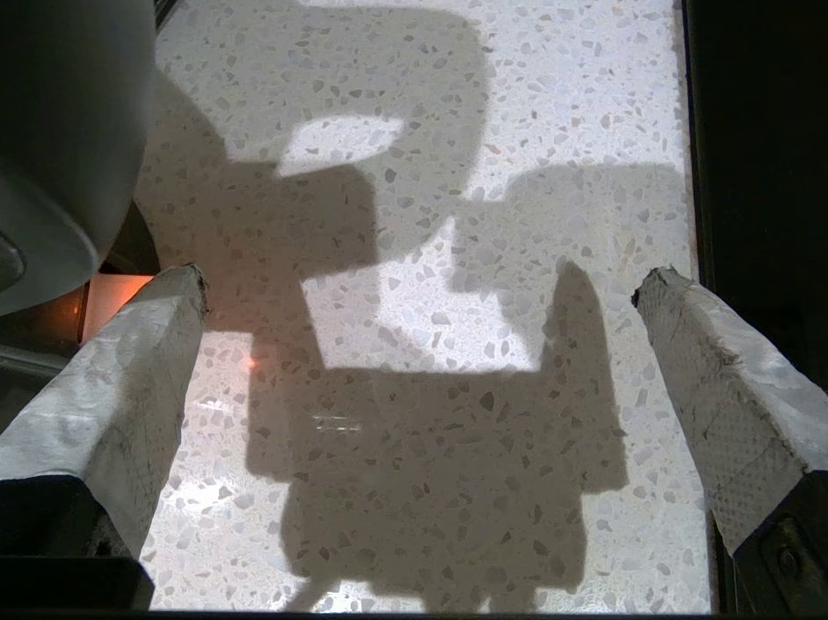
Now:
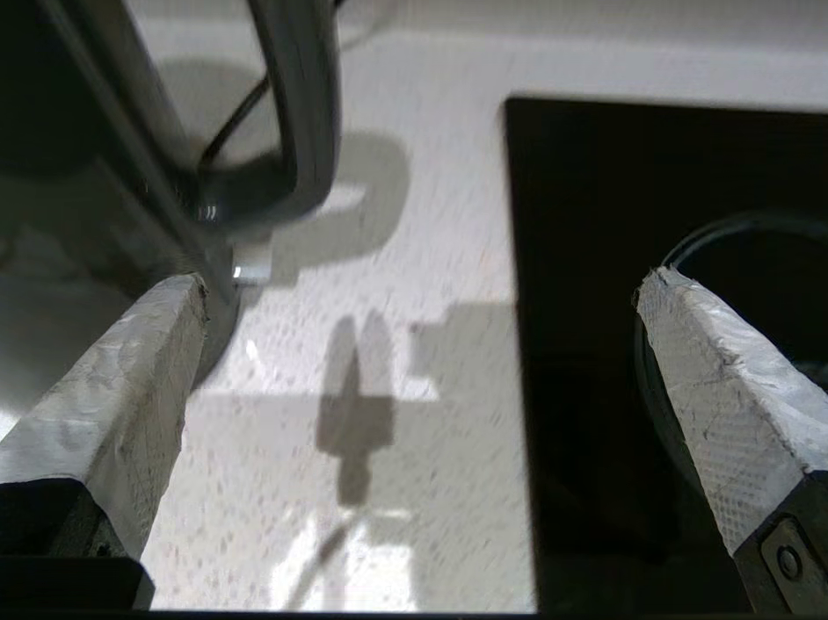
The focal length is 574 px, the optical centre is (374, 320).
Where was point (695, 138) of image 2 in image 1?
out of view
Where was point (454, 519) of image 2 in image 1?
out of view
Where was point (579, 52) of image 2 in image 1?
out of view
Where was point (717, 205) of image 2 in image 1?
out of view
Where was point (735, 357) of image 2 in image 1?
on the gripper
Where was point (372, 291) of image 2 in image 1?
[411, 313]
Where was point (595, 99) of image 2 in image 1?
out of view
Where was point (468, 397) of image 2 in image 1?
[588, 529]
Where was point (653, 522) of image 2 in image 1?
out of view
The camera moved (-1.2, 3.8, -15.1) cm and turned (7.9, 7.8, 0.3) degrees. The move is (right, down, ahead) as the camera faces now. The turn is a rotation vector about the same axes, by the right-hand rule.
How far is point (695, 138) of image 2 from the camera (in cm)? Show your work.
Same point in image 1: out of view, so can't triangulate
Depth by eye ≈ 37.4 cm
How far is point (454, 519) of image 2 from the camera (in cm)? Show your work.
Same point in image 1: out of view, so can't triangulate
Depth by eye ≈ 28.3 cm
